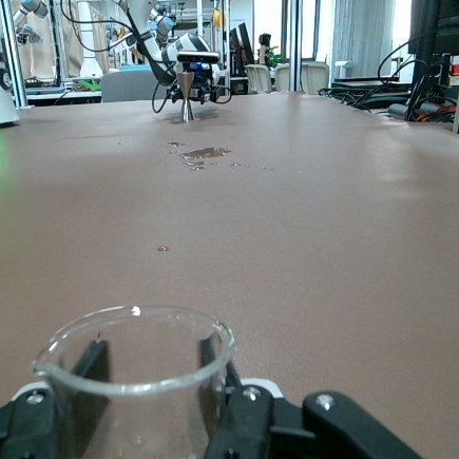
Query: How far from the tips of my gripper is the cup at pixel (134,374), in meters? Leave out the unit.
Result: 0.012
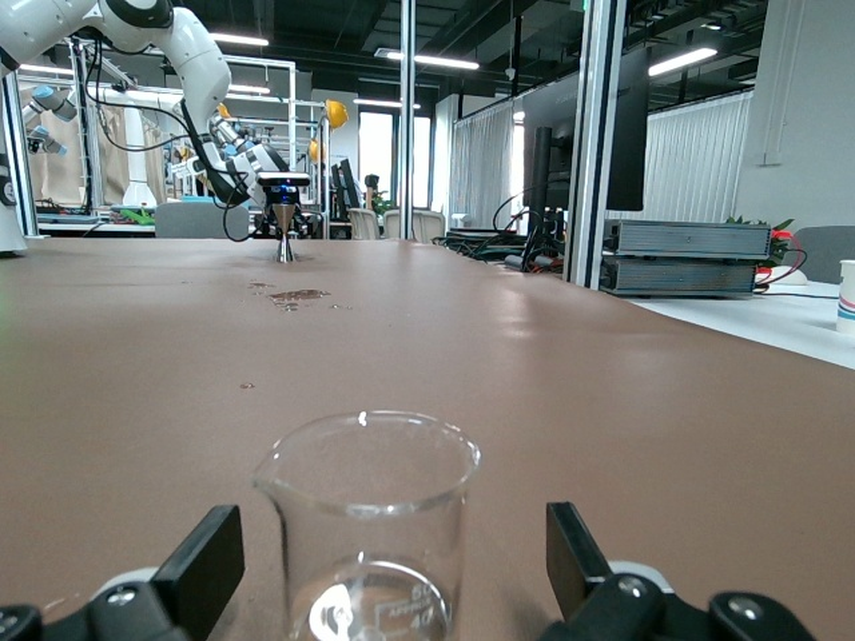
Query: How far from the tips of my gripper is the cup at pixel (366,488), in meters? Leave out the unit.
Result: 0.059
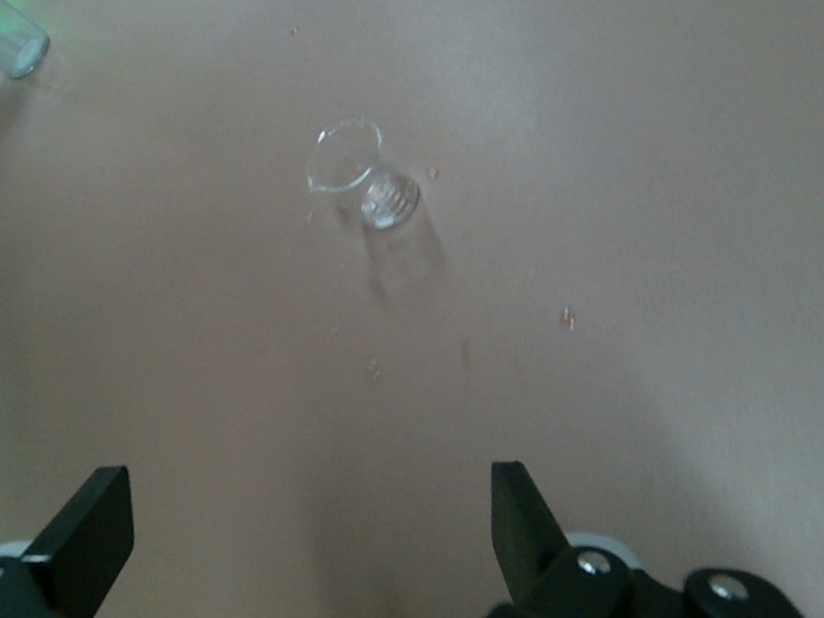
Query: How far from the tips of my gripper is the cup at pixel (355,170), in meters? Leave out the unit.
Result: 0.285
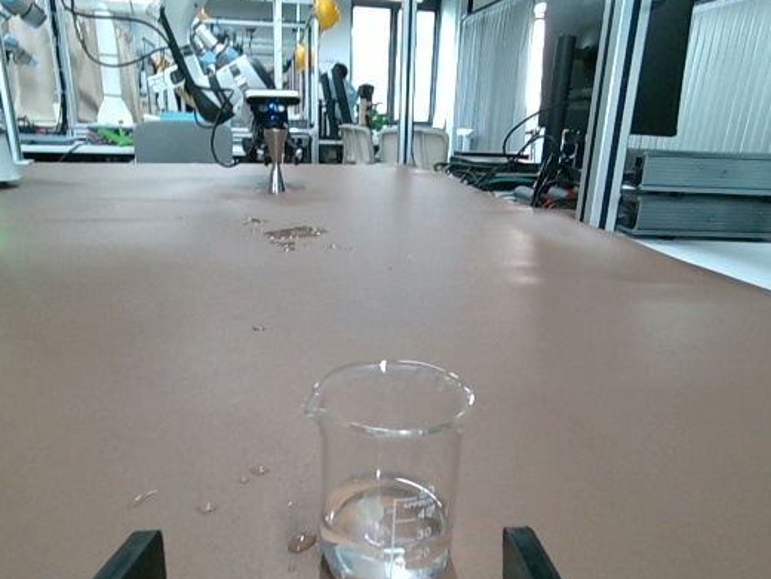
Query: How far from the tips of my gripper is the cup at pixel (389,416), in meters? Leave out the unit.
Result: 0.046
